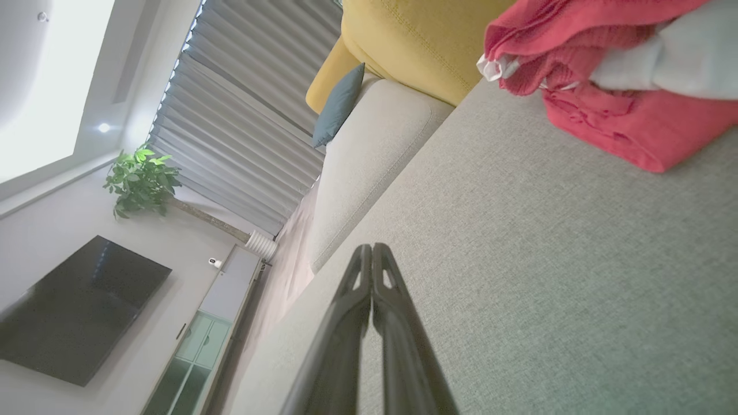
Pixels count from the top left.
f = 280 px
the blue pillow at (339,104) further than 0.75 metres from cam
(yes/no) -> yes
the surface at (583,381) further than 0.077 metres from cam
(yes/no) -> yes
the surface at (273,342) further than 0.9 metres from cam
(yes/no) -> no
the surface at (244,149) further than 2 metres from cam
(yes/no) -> yes
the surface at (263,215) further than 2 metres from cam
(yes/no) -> yes
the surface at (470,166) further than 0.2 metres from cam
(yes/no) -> yes
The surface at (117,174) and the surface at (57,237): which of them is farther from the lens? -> the surface at (117,174)
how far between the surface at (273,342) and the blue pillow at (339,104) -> roughly 1.46 metres
